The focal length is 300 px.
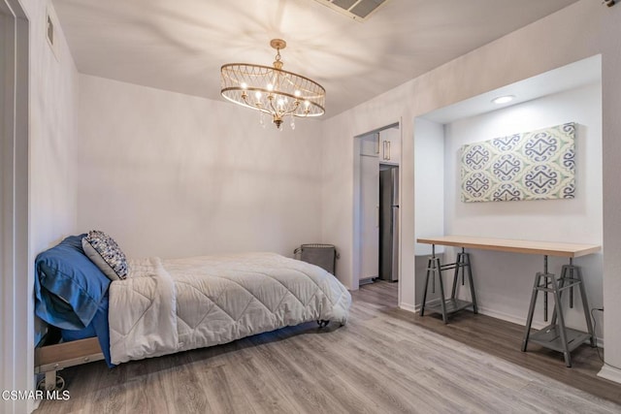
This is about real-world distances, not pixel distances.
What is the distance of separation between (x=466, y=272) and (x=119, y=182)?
398cm

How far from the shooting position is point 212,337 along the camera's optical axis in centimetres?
221

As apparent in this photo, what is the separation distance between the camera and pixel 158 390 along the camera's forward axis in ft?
6.05

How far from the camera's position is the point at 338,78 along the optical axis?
324 centimetres

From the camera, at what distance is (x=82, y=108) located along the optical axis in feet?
10.5

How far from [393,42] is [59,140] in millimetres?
2829

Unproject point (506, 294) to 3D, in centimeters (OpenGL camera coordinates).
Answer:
(197, -88, -305)

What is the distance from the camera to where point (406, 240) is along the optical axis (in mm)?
3344

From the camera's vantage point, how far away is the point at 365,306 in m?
3.46

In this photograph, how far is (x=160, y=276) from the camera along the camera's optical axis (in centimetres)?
225

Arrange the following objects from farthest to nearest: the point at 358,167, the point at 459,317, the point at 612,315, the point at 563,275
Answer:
the point at 358,167 → the point at 459,317 → the point at 563,275 → the point at 612,315

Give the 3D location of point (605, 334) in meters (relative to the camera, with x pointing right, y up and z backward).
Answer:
(1.94, -0.83, -1.99)

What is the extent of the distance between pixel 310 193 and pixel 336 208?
0.48 m

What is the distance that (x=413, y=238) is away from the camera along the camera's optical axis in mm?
3266

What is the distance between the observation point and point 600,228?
2438 millimetres

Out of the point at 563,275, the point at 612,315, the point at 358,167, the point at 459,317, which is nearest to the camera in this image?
the point at 612,315

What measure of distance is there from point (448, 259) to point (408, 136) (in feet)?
4.94

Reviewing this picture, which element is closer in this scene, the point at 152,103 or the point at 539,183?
the point at 539,183

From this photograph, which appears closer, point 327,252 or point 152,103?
point 152,103

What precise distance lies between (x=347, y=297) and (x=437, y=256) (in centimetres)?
130

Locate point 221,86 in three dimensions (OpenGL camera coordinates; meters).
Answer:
(-1.02, 1.38, -3.48)

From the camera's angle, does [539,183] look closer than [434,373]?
No

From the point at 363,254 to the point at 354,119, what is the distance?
6.32ft
